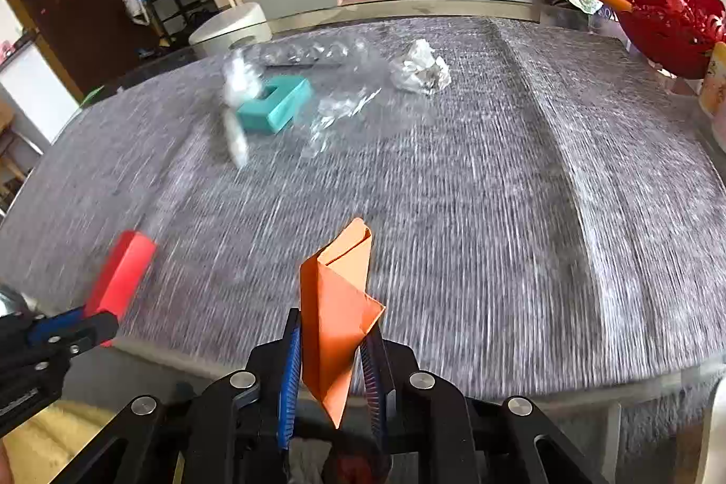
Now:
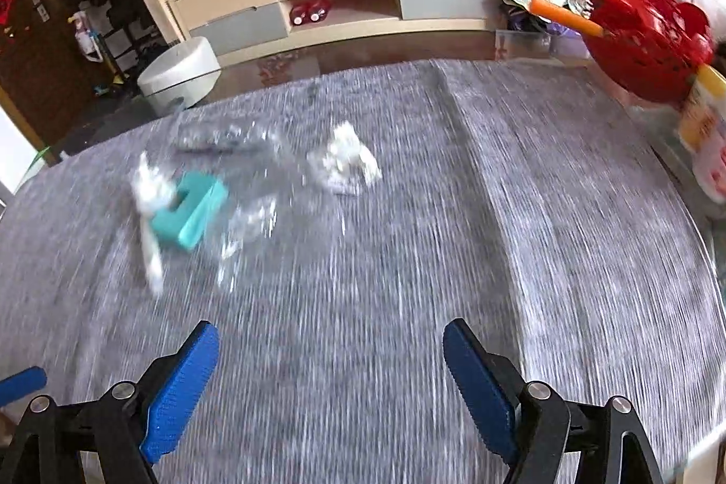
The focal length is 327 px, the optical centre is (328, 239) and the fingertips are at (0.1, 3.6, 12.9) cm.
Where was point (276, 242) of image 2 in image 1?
[362, 123]
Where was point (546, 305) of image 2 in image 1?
[593, 185]
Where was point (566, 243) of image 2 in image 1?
[604, 148]
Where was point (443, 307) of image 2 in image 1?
[509, 174]
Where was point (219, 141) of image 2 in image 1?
[301, 57]
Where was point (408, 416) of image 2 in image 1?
[488, 255]
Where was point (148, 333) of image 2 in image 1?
[226, 198]
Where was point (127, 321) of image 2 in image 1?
[204, 191]
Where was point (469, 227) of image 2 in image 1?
[525, 124]
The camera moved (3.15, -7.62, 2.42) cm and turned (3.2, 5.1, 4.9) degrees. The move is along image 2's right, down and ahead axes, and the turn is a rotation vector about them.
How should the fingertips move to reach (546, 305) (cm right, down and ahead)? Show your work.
Same point in image 1: (593, 185)
Lens distortion: too large to triangulate
Estimated depth: about 14.9 cm
Right of the camera: about 12.1 cm
Down from the camera: about 3.7 cm
From the fingertips = (right, down, depth) - fingertips = (12.1, 3.7, 14.9) - (0.1, 3.6, 12.9) = (12.0, 0.1, 2.0) cm
Between the fingers? no
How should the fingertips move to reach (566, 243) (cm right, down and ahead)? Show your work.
Same point in image 1: (604, 148)
Lens distortion: too large to triangulate
Estimated depth: about 16.5 cm
Right of the camera: about 15.0 cm
Down from the camera: about 0.3 cm
From the fingertips = (right, down, depth) - fingertips = (15.0, 0.3, 16.5) - (0.1, 3.6, 12.9) = (14.9, -3.3, 3.6) cm
Between the fingers? no
